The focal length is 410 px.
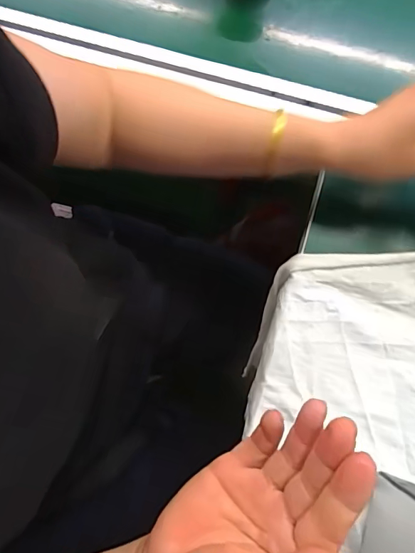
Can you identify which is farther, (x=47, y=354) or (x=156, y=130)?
(x=156, y=130)

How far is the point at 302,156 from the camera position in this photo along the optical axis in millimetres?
341

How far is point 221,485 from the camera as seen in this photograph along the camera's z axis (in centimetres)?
27.0

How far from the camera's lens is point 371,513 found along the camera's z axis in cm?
35.3

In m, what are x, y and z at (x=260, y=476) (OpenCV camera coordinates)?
(0.032, 0.120, 0.264)

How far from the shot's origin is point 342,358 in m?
0.374

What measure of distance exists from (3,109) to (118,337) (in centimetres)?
27.0

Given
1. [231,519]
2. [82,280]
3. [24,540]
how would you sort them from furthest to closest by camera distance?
1. [24,540]
2. [82,280]
3. [231,519]

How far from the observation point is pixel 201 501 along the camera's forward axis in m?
0.266

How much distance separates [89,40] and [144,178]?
0.631 meters

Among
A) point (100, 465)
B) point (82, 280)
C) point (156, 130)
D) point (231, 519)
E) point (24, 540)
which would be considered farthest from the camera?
point (100, 465)

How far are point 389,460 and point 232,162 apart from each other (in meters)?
0.281

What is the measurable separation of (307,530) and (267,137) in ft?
0.887

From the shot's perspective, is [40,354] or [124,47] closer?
[40,354]

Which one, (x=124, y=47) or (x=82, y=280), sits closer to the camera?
(x=82, y=280)

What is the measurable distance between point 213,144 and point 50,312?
19.2 cm

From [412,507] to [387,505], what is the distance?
0.059 feet

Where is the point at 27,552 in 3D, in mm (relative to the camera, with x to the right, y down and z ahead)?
(-158, 239, 375)

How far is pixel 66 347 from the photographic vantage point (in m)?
0.295

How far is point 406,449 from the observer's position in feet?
1.182

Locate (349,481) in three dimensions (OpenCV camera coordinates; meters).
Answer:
(0.070, 0.101, 0.217)

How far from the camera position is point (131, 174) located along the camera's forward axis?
1045 millimetres

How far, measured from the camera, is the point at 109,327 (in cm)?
40.3
